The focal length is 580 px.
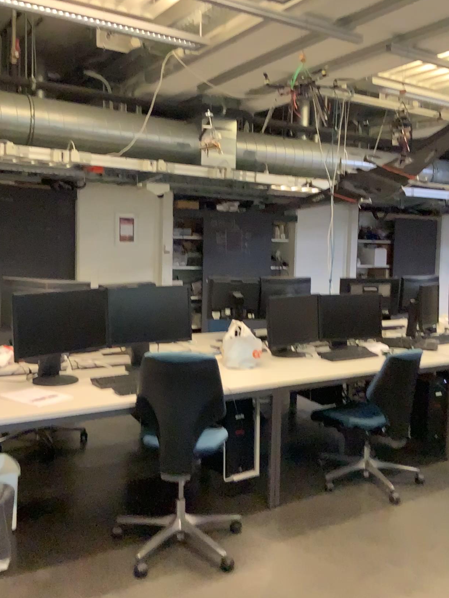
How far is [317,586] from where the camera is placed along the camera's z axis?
261cm

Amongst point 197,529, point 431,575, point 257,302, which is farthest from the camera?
point 257,302

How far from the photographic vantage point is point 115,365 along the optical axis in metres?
3.57

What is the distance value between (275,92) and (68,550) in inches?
150

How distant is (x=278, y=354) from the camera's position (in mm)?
4187

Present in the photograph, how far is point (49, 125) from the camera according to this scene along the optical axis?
458cm

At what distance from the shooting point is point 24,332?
118 inches

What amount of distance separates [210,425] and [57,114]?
119 inches

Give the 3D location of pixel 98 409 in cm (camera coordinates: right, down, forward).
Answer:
(-59, 52, 275)

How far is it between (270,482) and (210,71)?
115 inches

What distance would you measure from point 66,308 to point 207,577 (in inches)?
60.4

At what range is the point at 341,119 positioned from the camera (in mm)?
4093

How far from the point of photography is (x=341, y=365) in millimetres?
3758

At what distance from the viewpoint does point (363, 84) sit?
4.17 metres

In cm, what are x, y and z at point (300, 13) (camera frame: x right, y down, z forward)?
(42, -159, 321)

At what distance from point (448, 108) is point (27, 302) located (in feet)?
9.38

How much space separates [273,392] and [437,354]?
157cm

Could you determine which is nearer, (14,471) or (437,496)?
(14,471)

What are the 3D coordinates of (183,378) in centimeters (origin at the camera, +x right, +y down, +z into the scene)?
(-19, 36, 266)

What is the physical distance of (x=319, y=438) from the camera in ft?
14.8

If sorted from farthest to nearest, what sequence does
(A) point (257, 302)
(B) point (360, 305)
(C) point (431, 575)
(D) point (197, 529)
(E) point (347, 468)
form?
(A) point (257, 302)
(B) point (360, 305)
(E) point (347, 468)
(D) point (197, 529)
(C) point (431, 575)

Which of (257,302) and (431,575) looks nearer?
(431,575)
